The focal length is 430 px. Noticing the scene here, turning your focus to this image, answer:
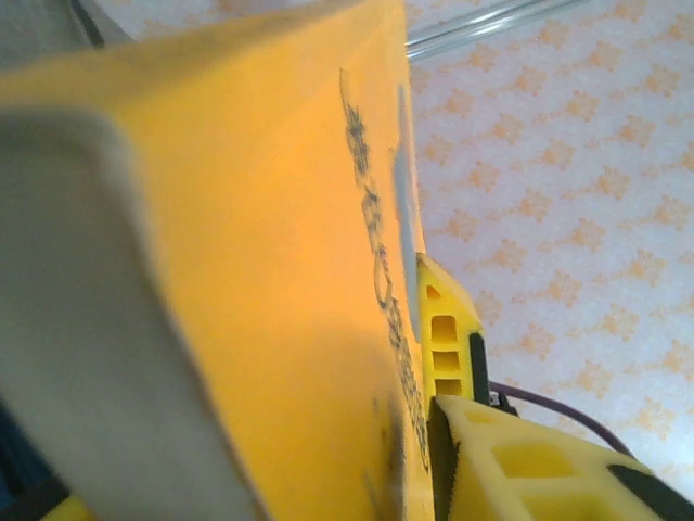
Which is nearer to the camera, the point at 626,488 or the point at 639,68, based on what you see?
the point at 626,488

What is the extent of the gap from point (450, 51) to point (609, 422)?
66.2cm

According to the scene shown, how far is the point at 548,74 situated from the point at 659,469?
63.5 cm

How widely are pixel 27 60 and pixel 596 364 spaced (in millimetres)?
810

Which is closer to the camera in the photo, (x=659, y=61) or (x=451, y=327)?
(x=451, y=327)

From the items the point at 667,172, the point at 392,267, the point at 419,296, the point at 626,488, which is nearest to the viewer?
the point at 626,488

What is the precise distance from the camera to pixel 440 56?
763 mm

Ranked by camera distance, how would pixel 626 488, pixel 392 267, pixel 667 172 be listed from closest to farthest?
pixel 626 488, pixel 392 267, pixel 667 172

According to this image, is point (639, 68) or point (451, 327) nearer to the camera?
point (451, 327)

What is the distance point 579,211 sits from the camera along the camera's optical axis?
67.9 cm

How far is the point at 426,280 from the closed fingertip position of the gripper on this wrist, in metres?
0.08

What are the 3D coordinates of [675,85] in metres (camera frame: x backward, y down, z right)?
(-0.674, -0.281, 0.532)

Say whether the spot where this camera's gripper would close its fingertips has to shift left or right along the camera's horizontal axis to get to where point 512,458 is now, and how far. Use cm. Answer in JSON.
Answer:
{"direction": "right", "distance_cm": 2.7}

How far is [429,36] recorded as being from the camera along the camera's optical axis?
0.75 m

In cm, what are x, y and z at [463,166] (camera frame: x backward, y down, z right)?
(-72.7, -16.2, 20.8)

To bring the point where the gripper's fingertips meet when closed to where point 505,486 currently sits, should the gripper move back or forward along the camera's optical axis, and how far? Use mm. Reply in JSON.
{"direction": "back", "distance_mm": 35}

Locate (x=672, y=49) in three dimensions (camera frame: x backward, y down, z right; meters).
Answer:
(-0.682, -0.341, 0.533)

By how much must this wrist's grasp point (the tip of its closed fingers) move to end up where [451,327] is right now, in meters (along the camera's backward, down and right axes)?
(-0.072, -0.009, 0.041)

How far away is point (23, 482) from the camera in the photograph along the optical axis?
0.22m

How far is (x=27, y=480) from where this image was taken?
0.741 ft

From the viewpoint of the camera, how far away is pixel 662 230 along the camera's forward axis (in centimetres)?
64.9

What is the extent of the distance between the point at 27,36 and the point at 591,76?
78.7 centimetres

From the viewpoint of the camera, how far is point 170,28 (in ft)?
2.06

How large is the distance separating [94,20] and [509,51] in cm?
64.2

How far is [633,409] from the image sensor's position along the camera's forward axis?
0.62m

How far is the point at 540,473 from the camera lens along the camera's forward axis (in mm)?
70

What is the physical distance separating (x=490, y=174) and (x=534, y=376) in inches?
13.11
